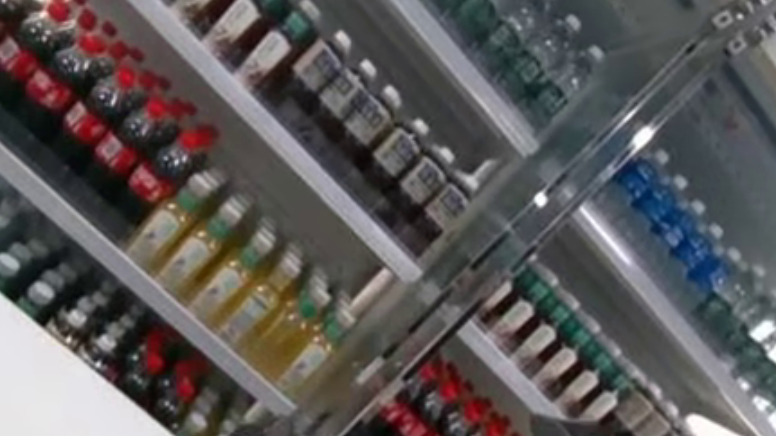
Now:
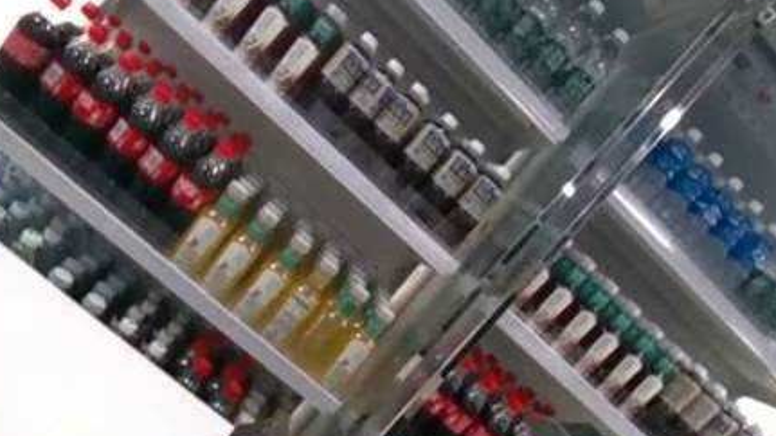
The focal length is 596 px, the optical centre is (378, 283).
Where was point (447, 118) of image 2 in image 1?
[418, 123]
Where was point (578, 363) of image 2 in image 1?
[536, 376]
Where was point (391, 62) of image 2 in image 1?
[364, 63]
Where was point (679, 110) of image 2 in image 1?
[649, 131]
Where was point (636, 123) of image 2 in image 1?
[606, 141]
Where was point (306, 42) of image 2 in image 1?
[278, 36]
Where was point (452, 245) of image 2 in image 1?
[416, 253]
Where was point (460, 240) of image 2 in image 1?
[424, 248]
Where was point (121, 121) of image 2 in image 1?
[79, 104]
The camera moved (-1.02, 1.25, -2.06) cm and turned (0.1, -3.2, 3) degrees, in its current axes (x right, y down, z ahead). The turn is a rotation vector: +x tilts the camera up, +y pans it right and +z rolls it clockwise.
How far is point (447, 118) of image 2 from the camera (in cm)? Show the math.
In image 1: (418, 123)
Lens distortion: small
Without the rotation = (418, 123) rotated by (-0.1, 3.2, -3) degrees = (443, 121)
Parallax in x = 443 − 447 = -4 px, too small to triangulate
Depth ≈ 117.0 cm
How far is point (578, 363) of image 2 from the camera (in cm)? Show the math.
In image 1: (536, 376)
Lens distortion: small
Without the rotation = (536, 376) rotated by (-0.1, 3.2, -3) degrees = (577, 369)
Parallax in y = 369 − 363 = 6 px, too small to triangulate
Depth ≈ 128.5 cm
